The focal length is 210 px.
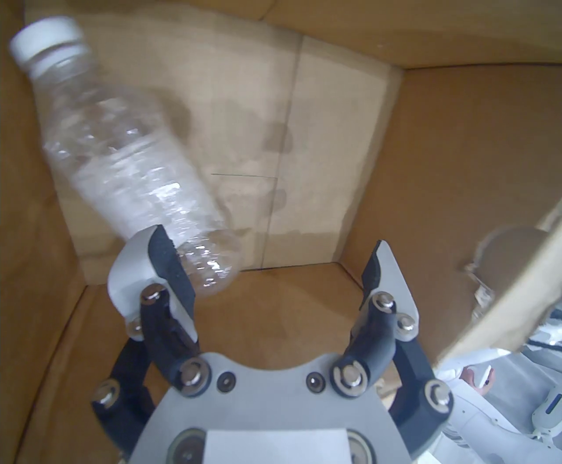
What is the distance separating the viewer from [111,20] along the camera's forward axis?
0.396 ft

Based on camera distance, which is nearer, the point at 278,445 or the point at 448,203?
the point at 278,445

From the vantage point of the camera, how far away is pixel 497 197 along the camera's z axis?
13.6 centimetres

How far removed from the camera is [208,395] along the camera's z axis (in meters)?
0.06

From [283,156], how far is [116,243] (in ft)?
0.59

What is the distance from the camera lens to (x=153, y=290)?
0.08m

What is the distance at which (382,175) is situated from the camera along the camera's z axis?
22.6 cm

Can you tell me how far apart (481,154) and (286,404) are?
205mm

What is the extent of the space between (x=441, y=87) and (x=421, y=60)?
0.092 feet

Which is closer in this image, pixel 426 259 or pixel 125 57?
pixel 125 57

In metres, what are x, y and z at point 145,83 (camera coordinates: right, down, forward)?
(-0.092, -0.108, 0.144)

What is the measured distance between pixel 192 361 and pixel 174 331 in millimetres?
17

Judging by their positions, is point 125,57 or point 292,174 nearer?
point 125,57

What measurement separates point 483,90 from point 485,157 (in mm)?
50

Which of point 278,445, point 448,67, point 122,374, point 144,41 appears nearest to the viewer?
point 278,445

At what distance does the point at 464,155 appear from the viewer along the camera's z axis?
0.15 m

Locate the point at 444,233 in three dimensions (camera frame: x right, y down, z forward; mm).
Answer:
(146, 0, 172)

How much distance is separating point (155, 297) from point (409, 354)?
0.10 meters

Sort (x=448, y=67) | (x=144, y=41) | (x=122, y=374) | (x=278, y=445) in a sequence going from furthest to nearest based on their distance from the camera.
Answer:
(x=448, y=67), (x=144, y=41), (x=122, y=374), (x=278, y=445)

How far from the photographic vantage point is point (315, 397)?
5.4cm

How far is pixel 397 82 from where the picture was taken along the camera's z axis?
7.72 inches

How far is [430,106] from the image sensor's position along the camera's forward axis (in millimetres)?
176

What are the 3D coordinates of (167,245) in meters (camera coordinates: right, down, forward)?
(-0.055, 0.006, 0.109)
